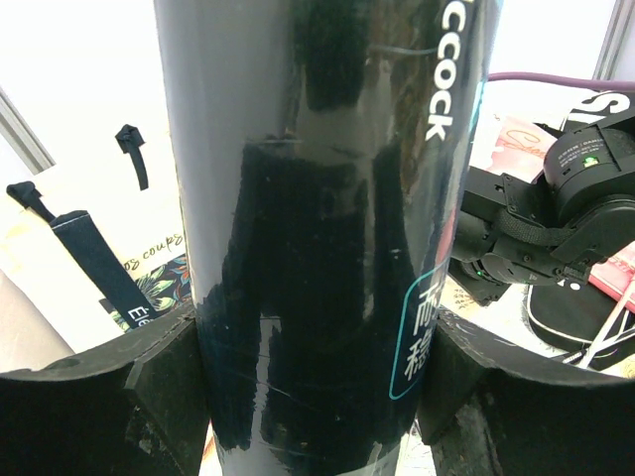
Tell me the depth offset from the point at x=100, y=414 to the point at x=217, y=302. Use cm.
2.3 cm.
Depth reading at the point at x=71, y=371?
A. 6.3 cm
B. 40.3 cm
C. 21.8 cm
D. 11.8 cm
A
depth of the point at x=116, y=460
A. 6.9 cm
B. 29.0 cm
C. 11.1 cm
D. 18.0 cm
A
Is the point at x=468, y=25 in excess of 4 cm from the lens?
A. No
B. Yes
B
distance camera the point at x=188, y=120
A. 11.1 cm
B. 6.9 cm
B
